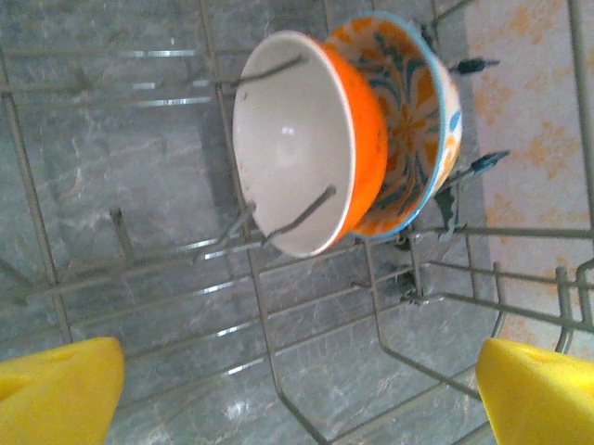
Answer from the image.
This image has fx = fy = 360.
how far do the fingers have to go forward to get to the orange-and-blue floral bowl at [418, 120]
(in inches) 6.2 inches along the approach axis.
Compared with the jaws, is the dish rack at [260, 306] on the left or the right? From what I can see, left.
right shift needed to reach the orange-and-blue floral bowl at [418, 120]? Yes.
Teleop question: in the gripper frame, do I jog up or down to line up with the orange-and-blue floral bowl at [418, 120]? The gripper should go up.
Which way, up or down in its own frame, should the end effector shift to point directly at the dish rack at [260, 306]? Go down.
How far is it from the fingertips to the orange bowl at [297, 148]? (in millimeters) That's about 163 millimeters.
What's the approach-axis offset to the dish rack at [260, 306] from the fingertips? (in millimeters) Estimated 123 millimeters.
